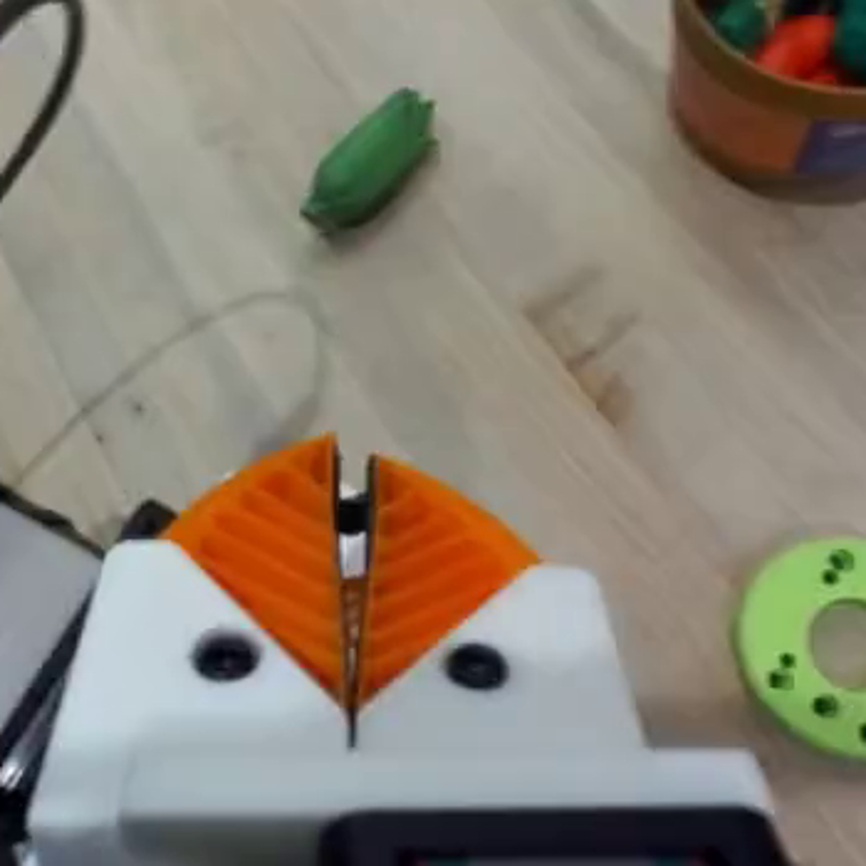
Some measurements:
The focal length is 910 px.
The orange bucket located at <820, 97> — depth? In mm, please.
It's about 369 millimetres away.
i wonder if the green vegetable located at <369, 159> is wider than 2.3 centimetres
Yep.
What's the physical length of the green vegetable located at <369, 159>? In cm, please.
That's around 9.1 centimetres.
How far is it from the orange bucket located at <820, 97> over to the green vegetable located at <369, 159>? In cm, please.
Approximately 20.9 centimetres.
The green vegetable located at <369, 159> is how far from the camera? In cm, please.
47.7 centimetres from the camera.
